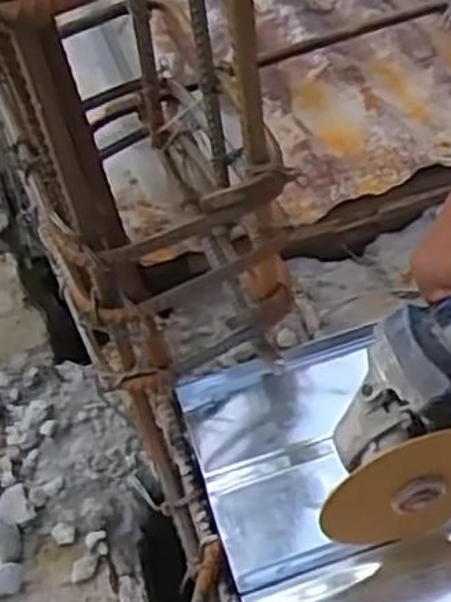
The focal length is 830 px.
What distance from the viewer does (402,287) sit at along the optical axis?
651 mm

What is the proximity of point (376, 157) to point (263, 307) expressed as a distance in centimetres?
21.6

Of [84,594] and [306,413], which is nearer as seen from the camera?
[84,594]

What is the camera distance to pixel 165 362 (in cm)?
55.9

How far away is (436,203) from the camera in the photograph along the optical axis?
2.296 ft

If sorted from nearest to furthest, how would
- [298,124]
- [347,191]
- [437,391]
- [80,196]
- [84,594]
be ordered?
[437,391]
[80,196]
[84,594]
[347,191]
[298,124]

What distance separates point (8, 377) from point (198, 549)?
0.709 ft

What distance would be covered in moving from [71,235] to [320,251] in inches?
11.54

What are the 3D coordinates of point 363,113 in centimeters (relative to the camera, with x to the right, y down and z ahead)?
(12.5, -16.8, 75.0)

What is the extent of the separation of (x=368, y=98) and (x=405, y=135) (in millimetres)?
65

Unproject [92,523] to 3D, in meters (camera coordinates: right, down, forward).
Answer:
(-0.089, 0.149, 0.552)

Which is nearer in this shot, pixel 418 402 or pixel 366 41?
pixel 418 402

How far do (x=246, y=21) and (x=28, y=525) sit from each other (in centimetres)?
35.2

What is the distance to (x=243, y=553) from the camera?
1.515 feet

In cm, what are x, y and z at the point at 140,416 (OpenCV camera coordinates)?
(-6.0, 8.2, 58.6)

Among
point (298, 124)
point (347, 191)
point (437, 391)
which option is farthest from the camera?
point (298, 124)

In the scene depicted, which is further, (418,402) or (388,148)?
(388,148)

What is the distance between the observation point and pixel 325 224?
2.259 feet

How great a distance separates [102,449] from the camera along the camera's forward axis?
1.952 ft

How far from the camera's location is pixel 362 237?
70.5cm

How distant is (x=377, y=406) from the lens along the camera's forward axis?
42.4cm

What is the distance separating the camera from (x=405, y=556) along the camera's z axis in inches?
17.79

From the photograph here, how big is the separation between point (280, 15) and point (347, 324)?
39.2cm
